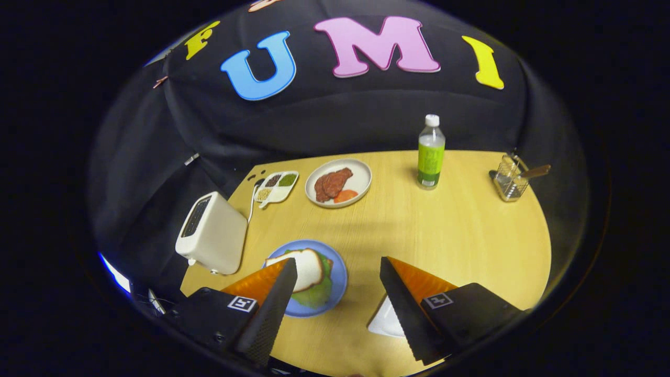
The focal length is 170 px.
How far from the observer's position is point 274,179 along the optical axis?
615 millimetres

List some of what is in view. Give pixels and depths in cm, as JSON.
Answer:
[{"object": "table", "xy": [445, 235], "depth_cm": 30.9}, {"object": "leafy greens", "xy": [316, 296], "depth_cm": 27.5}, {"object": "bottle", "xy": [431, 153], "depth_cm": 32.1}, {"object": "toaster", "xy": [212, 235], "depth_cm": 31.3}, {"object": "blue plate", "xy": [338, 277], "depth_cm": 29.8}, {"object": "white tray", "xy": [386, 320], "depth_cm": 21.5}]

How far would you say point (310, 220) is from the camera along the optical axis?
1.458 feet

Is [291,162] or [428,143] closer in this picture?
[428,143]

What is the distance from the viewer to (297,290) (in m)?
0.280

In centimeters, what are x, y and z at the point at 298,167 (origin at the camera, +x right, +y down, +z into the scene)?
(-16.4, -12.9, 66.4)

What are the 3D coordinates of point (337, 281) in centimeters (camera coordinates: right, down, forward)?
(-0.4, 19.2, 29.3)

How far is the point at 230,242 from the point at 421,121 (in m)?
0.724

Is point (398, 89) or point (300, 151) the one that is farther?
point (300, 151)

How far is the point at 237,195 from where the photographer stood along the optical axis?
64.5cm

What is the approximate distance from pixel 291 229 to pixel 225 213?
192 mm

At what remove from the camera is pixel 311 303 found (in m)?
0.267

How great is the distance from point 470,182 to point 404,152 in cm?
26.7

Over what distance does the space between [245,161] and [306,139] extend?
437mm

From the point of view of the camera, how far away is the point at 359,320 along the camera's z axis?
0.232 m

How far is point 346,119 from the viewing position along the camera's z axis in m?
0.553

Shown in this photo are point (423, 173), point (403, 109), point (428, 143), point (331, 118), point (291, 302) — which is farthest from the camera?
point (331, 118)

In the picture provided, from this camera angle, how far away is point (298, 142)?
2.228ft
